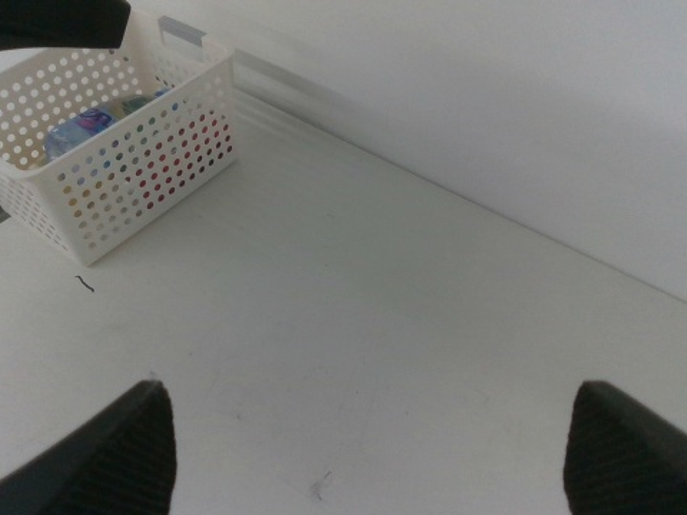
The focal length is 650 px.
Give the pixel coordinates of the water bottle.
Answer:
(86, 129)

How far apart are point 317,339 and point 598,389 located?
0.513m

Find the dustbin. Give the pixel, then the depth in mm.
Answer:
[136,158], 651 mm

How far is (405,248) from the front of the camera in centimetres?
69.8

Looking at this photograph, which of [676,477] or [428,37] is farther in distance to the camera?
[428,37]

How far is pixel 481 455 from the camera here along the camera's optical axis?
0.536 meters

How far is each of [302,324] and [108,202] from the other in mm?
232

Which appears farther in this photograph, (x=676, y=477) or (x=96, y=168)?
(x=96, y=168)

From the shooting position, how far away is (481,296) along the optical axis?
0.651m

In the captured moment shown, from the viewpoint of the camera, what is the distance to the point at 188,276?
67.2 cm

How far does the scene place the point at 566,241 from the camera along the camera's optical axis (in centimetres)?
69.4

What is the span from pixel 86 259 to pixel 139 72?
10.91 inches

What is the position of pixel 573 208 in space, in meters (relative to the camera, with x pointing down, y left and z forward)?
(-0.050, -0.231, 0.660)

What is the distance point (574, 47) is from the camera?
21.81 inches

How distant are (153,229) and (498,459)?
0.434 m

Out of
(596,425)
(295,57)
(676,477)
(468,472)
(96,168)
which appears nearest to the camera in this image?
(676,477)

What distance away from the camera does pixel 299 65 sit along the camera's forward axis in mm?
796

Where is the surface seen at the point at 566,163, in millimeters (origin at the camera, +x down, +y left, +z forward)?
(-90, -214, 631)

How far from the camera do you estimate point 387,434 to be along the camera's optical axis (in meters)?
0.548
